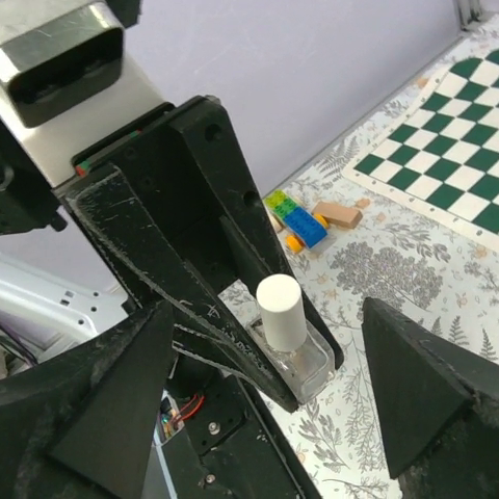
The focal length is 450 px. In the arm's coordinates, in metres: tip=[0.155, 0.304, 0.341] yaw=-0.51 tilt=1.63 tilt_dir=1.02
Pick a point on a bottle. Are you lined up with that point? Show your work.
Bottle: at (293, 348)
Spot straight below the gripper: (270, 314)
Offset right in the picture ≈ -0.004 m
Offset up in the picture ≈ 0.003 m
Picture right, in the arm's axes = (cos(yaw), sin(yaw)) = (cos(-0.51), sin(-0.51)) = (0.873, -0.488)
Picture up, in the arm's axes = (-sin(yaw), cos(yaw)) = (0.488, 0.873)
Move = offset right · picture right + offset up · picture up = -0.004 · (0.873, -0.488) + 0.003 · (0.488, 0.873) = (-0.002, 0.005) m
Goal = tip + move = (0.155, 0.304) + (-0.002, 0.005) = (0.153, 0.309) m
Length of the move = √((-0.002)² + 0.005²) = 0.005 m
Lined up (within 0.02 m)? 0.005 < 0.02, so yes
